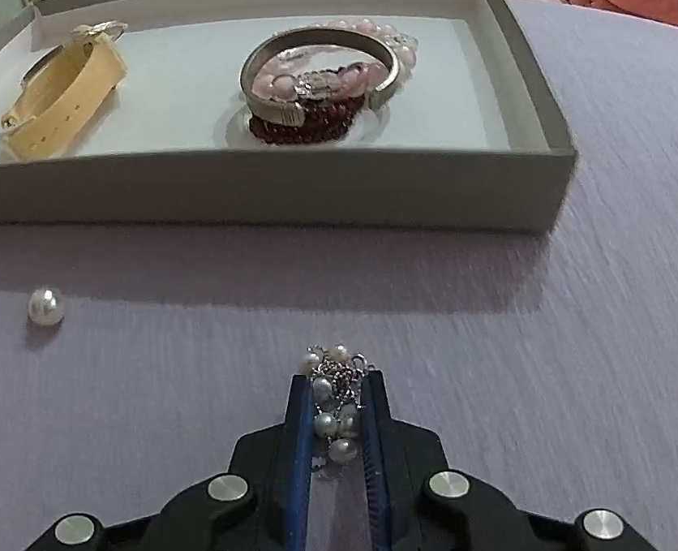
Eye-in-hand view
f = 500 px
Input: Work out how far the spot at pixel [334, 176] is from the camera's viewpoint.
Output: 149 millimetres
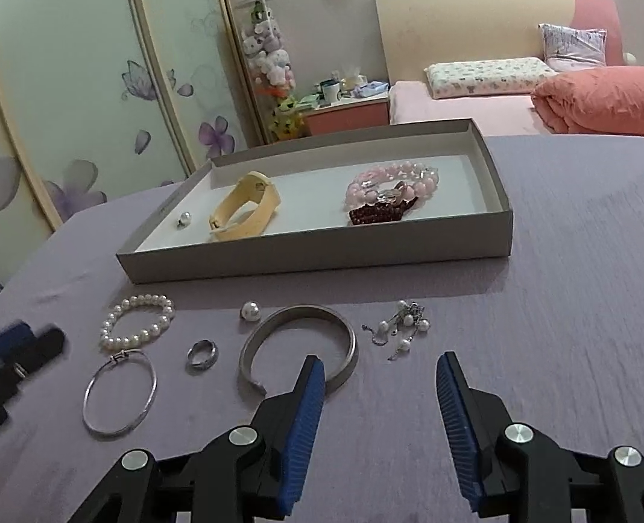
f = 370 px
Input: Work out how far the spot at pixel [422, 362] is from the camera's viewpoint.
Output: 177 millimetres
